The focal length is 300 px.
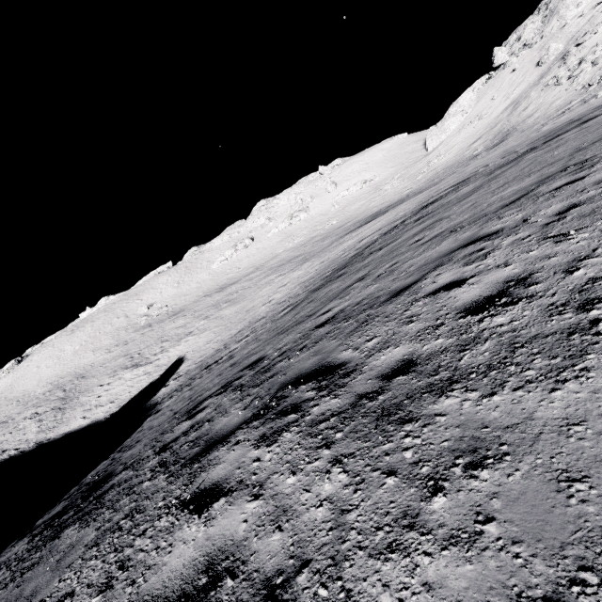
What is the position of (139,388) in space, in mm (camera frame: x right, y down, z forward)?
(-16137, 8703, 30109)

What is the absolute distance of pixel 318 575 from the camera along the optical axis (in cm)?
165

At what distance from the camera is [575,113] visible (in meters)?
26.3

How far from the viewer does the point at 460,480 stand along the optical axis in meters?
1.71

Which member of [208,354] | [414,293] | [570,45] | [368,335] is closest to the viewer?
[368,335]

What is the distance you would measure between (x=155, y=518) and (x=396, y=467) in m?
2.68

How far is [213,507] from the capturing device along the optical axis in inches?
108

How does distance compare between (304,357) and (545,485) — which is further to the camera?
(304,357)

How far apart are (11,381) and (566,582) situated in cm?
8519

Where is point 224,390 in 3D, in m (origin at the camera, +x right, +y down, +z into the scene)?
(-1.83, 2.14, 7.17)

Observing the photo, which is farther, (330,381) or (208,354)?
(208,354)

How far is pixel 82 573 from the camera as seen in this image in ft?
9.75

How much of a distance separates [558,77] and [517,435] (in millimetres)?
54971

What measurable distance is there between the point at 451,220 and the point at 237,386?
824 cm

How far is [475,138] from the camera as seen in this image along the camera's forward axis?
47.4m

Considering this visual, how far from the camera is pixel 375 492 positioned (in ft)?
6.32

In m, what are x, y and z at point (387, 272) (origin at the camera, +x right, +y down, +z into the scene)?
(2.33, -0.78, 8.15)

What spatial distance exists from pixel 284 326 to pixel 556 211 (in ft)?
28.8

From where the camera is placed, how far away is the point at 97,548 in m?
3.24

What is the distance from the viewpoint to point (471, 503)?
156cm

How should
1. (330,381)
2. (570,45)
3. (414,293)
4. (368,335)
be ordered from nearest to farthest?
1. (330,381)
2. (368,335)
3. (414,293)
4. (570,45)

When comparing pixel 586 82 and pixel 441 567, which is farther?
pixel 586 82

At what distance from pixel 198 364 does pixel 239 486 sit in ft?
77.8
